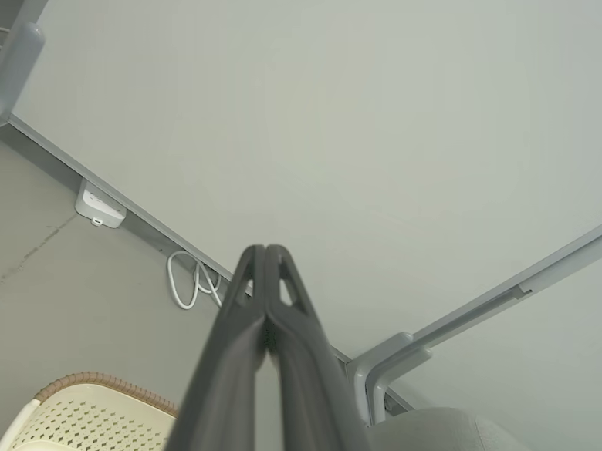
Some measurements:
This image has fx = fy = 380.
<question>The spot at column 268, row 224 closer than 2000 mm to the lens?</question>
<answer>yes</answer>
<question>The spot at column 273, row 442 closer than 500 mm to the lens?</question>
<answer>no</answer>
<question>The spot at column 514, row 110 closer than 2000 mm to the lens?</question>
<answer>yes</answer>
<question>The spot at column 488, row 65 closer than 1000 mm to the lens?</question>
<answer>yes</answer>
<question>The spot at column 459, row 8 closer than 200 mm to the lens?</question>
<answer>no</answer>
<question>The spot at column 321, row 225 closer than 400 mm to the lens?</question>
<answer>no</answer>
